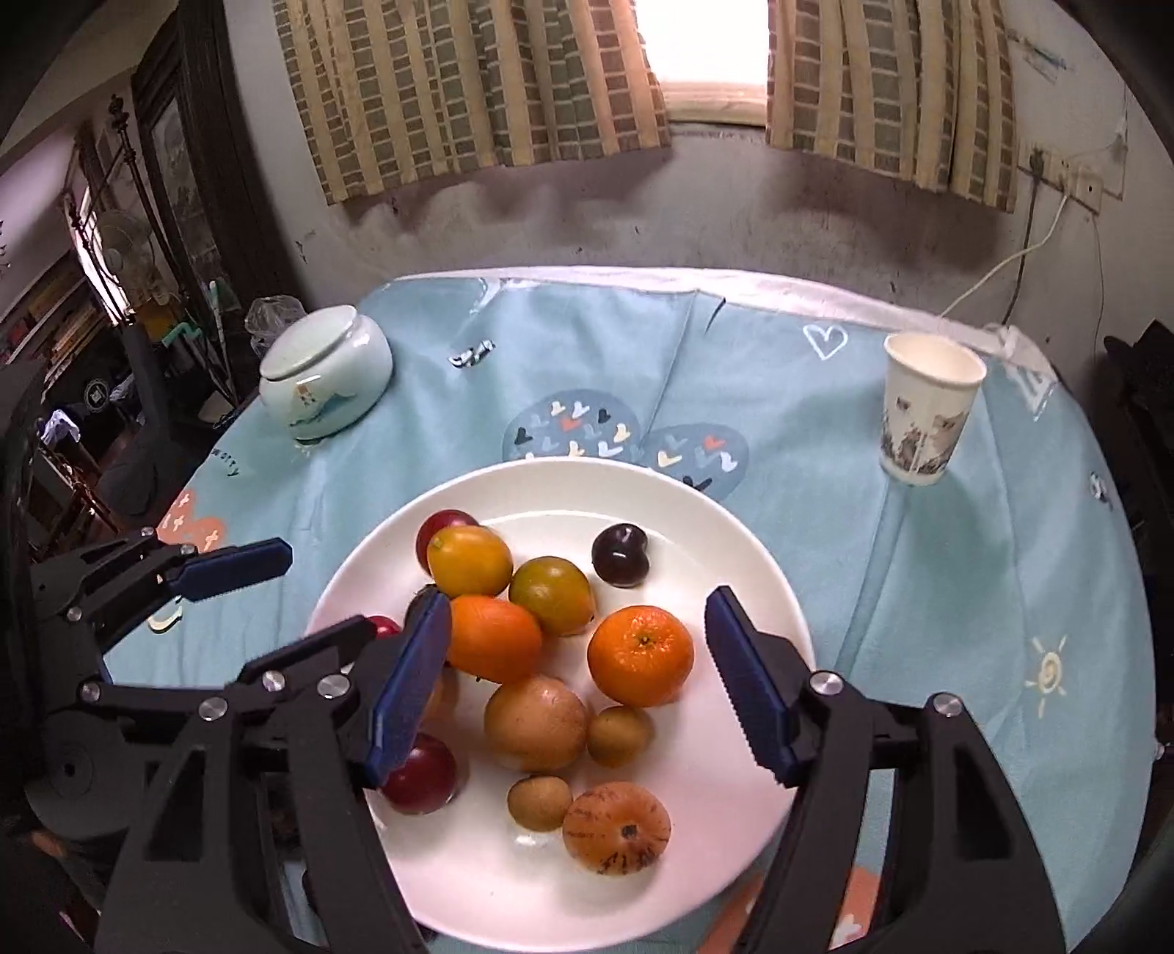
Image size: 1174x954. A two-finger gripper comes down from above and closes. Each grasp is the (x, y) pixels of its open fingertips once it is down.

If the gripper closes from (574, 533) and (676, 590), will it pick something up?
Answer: Yes

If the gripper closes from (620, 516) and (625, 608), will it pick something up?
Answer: No

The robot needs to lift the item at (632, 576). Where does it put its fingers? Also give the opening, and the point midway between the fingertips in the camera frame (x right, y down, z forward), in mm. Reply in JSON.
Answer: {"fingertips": [[572, 564], [667, 554]], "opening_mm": 50, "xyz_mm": [20, 42, 233]}

